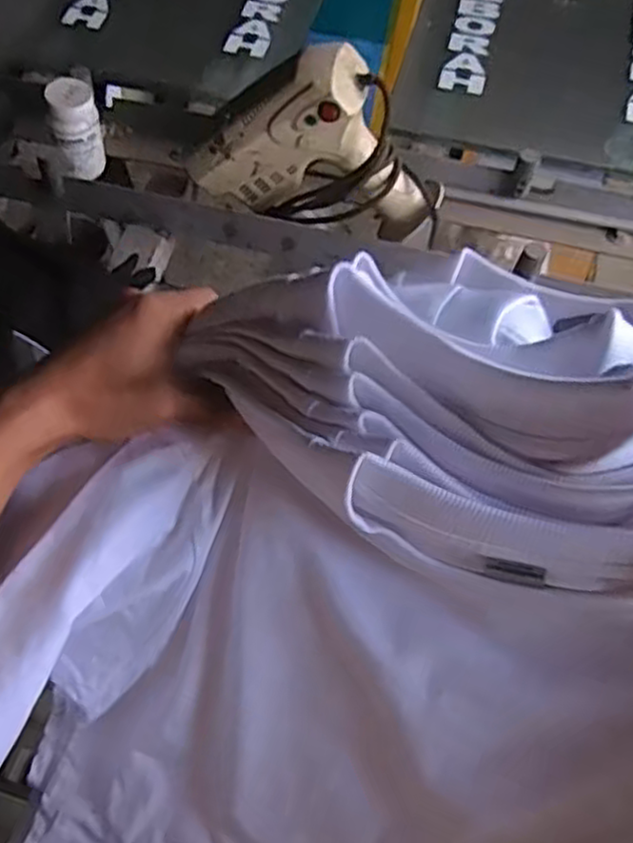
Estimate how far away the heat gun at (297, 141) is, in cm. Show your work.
Opposite edges: (278, 65), (402, 241)
Actual size ≈ 24.3 cm
Apparent size = √((402 - 278)² + (241 - 65)²) = 215 px
Focal length ≈ 710 px
Depth = focal length · actual size / apparent size = 710 · 24.3 / 215 = 80.2 cm
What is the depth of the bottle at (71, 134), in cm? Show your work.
Opposite edges: (66, 76), (87, 181)
Actual size ≈ 13.5 cm
Apparent size = √((87 - 66)² + (181 - 76)²) = 107 px
Depth = focal length · actual size / apparent size = 710 · 13.5 / 107 = 89.6 cm
